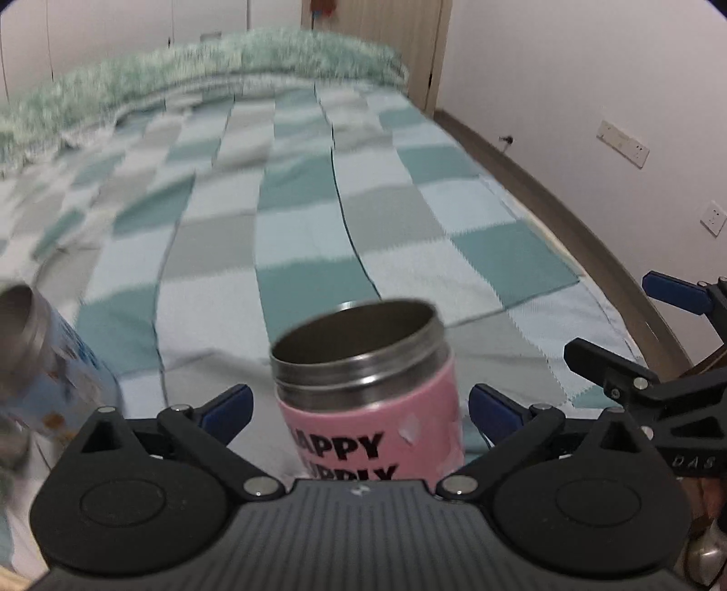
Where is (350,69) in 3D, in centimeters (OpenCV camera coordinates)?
(-3.5, -65.4, 78.6)

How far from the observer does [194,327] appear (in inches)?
10.24

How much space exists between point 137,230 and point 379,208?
0.30 metres

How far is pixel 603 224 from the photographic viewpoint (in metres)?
1.14

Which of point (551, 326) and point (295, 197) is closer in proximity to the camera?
point (551, 326)

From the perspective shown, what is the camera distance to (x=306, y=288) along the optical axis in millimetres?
304

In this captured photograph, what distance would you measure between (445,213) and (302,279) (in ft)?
0.61

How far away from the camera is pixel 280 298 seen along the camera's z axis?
293 mm

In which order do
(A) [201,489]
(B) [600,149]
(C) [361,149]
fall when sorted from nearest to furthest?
(A) [201,489] → (C) [361,149] → (B) [600,149]

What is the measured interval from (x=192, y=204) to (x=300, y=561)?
0.44 metres

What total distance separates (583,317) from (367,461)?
0.911 ft

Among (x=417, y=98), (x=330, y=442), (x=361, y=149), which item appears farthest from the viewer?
(x=417, y=98)

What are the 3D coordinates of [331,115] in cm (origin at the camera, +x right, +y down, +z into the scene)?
(-6.3, -37.0, 59.5)

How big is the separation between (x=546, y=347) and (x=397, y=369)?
220mm

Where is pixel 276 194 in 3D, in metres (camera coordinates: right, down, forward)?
(-0.111, -0.139, 0.409)

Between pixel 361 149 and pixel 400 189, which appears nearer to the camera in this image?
pixel 400 189

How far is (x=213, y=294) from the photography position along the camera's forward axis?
28.8cm

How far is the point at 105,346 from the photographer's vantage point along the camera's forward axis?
0.24m

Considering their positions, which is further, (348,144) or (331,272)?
(348,144)

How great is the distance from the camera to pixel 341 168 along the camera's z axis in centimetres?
44.8

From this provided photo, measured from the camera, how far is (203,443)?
2.93 inches

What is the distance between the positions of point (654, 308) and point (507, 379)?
1.22m

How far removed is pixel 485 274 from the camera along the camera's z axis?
31.7cm
